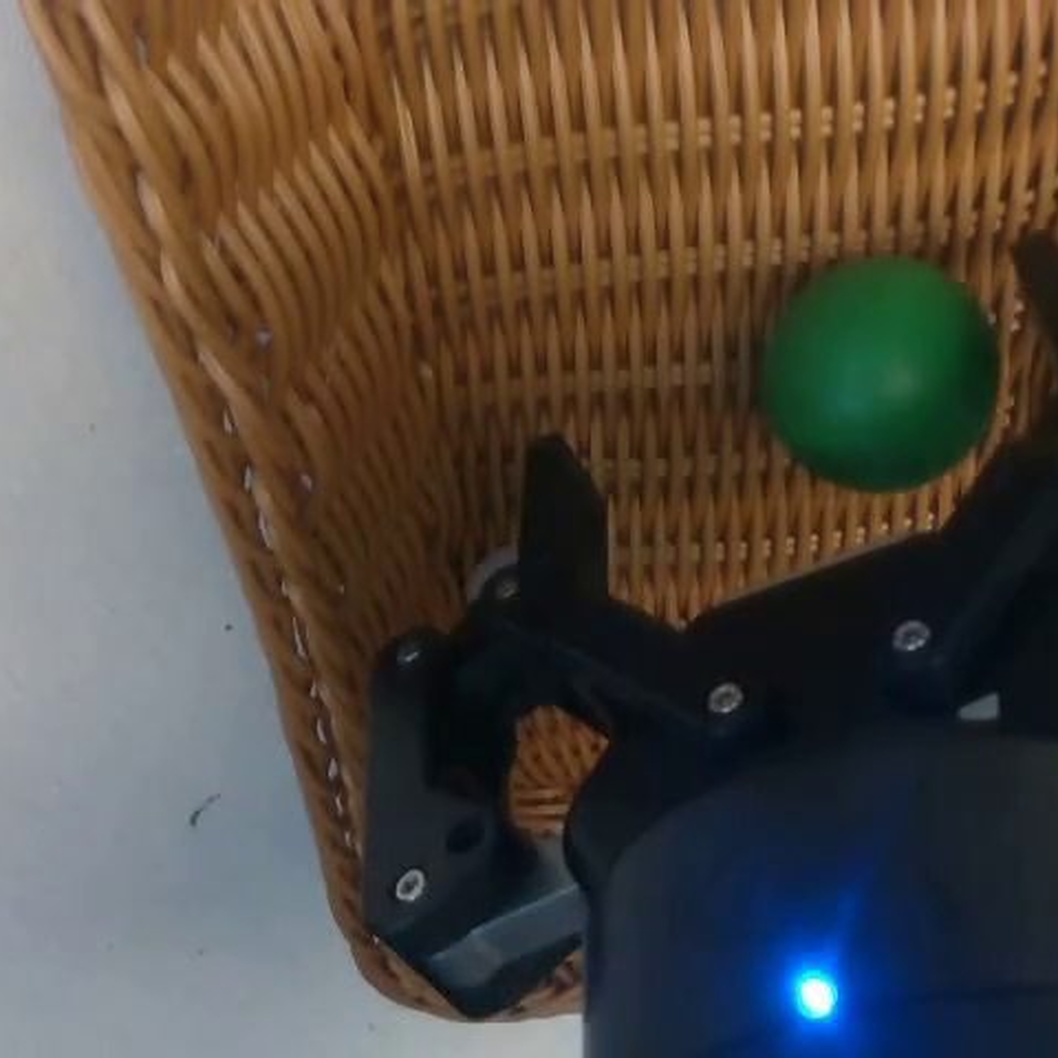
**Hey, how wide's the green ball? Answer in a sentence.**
I'd put it at 4.2 cm.

